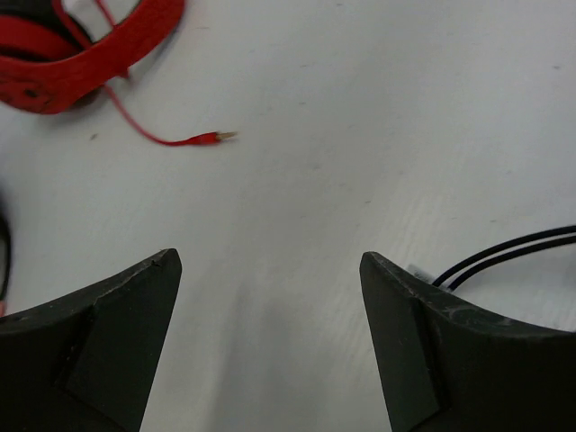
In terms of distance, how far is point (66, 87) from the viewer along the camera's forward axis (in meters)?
0.264

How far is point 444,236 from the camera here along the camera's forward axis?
160mm

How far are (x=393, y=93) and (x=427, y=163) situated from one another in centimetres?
4.7

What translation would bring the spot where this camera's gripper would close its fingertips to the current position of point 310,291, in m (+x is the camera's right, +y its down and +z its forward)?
(0.020, 0.018, 0.024)

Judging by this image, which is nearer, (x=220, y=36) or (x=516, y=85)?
(x=516, y=85)

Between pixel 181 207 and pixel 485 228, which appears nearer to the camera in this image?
pixel 485 228

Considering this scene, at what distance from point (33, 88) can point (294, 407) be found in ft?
0.906

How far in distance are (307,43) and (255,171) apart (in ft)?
0.303

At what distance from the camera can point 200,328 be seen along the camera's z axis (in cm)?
18.8

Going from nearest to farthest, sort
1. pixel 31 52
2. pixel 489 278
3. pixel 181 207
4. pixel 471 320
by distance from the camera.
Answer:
pixel 471 320, pixel 489 278, pixel 181 207, pixel 31 52

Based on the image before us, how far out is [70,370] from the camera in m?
0.076

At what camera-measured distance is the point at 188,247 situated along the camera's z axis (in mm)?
208

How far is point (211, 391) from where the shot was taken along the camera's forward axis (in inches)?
6.89

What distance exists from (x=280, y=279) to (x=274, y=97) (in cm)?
11.4

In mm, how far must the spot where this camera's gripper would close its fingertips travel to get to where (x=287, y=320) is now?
41

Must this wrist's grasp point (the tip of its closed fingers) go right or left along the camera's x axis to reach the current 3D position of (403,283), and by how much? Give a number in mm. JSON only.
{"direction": "right", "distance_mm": 42}

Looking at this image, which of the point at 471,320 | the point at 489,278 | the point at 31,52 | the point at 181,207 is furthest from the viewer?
the point at 31,52

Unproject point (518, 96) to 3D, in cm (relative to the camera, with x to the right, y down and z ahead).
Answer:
(11.4, -5.9, 16.8)

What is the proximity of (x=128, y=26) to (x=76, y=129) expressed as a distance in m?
0.090

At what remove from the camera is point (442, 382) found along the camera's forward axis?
0.073 m

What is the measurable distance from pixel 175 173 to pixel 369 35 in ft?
0.484

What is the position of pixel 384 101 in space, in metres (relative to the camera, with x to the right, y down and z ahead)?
(0.057, -0.065, 0.193)

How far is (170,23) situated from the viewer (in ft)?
0.936

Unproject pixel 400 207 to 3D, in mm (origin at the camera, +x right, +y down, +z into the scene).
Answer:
(58, -6, 171)

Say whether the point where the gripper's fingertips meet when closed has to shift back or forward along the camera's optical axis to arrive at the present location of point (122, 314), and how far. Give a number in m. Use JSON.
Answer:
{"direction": "back", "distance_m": 0.050}

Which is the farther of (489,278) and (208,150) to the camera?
(208,150)

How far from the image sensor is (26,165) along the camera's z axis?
0.293 meters
